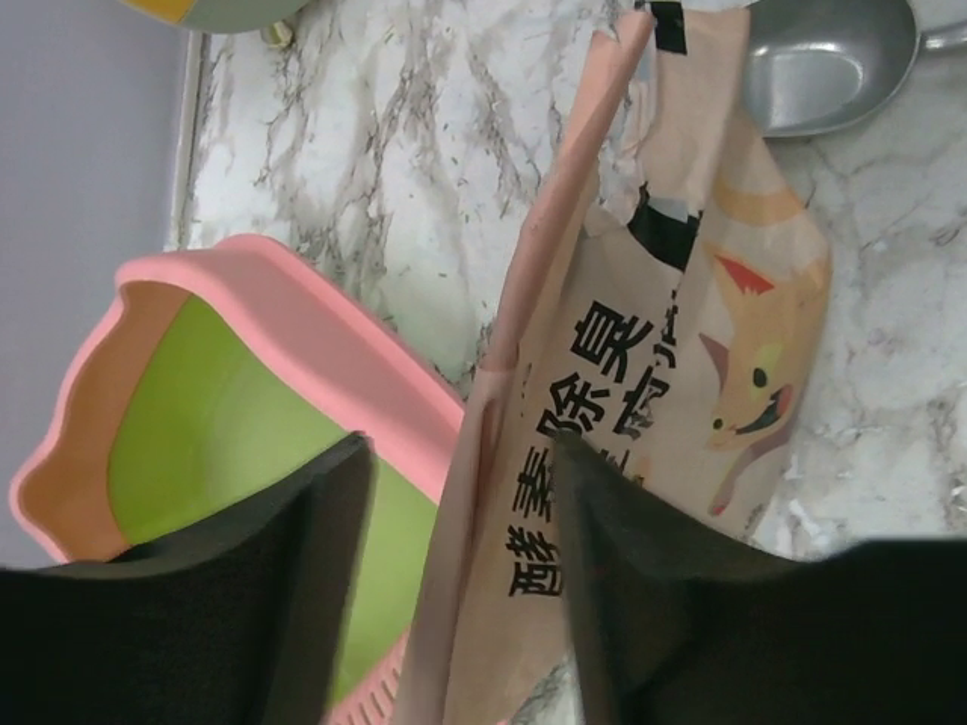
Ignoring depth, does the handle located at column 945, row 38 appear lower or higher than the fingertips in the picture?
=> Higher
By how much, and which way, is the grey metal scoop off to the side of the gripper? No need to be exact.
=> 0.20 metres to the right
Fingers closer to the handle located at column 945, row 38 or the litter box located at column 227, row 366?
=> The handle
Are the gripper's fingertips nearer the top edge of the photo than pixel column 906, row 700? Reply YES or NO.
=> YES
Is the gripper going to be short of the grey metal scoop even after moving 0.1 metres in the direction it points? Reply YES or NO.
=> YES
